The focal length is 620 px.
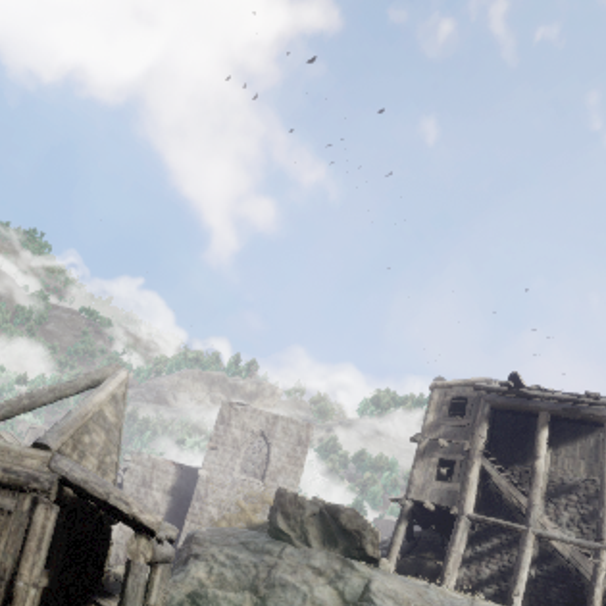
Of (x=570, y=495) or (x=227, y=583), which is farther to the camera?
(x=570, y=495)

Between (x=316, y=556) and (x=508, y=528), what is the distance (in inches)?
309

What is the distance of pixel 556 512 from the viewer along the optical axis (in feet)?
84.6

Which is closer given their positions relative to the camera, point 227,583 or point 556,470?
point 227,583

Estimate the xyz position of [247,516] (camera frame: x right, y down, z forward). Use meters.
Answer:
(-3.46, 12.92, 35.34)

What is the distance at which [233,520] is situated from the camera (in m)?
35.2

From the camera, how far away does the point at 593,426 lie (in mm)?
27155

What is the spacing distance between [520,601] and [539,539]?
3526 millimetres

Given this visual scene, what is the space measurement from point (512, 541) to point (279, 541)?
995 centimetres

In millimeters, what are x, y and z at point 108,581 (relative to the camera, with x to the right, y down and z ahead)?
(-9256, 13375, 26952)

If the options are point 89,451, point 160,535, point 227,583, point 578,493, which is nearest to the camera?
point 160,535

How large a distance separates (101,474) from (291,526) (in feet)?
28.4

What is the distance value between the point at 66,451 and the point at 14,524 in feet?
7.83

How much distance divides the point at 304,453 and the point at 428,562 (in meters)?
12.9

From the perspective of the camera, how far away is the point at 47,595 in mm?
11945

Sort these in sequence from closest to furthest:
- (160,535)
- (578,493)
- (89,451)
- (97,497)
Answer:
(97,497) < (160,535) < (89,451) < (578,493)

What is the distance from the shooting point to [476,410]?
27.1 metres

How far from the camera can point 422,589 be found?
20.2 meters

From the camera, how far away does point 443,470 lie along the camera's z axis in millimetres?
30500

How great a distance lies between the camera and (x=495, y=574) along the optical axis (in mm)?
25215

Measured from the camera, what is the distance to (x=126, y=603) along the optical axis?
1020 centimetres

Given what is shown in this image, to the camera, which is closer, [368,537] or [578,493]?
[368,537]

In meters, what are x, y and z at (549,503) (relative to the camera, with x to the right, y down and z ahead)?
(9.77, 8.39, 26.08)
